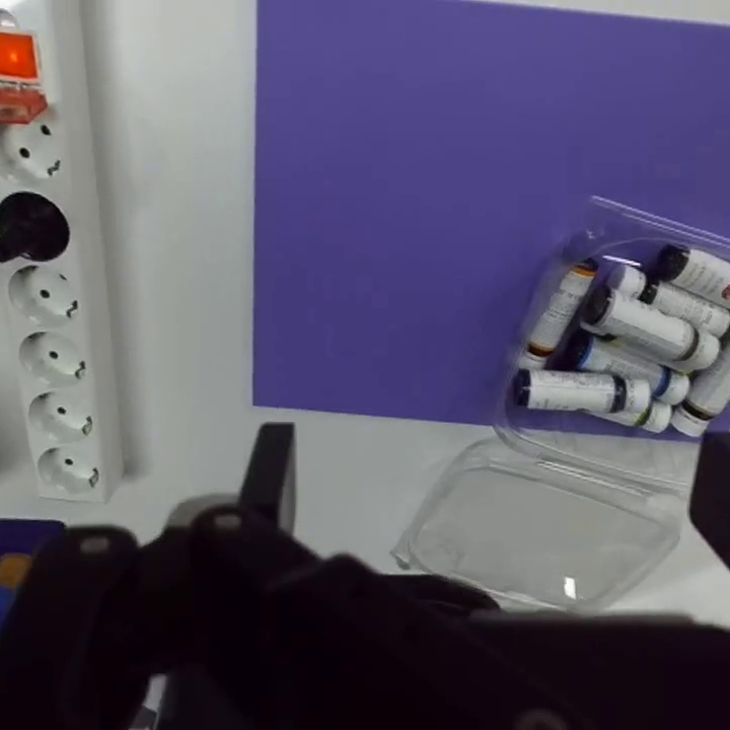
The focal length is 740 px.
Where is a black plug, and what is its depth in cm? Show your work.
Pixel: (33, 225)
Edge pixels: (29, 192), (29, 260)
Size in pixels = 260 − 192 = 68 px
Actual size ≈ 3.6 cm
Depth = focal length × actual size ÷ size in pixels = 740 × 3.6 ÷ 68 = 39.2 cm
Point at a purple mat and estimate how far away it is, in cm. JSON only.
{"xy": [396, 204], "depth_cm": 43.9}
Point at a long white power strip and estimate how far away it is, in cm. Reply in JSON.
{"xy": [47, 326], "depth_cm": 44.1}
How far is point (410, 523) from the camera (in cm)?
56.1
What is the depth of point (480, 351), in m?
0.487
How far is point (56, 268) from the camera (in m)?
0.421
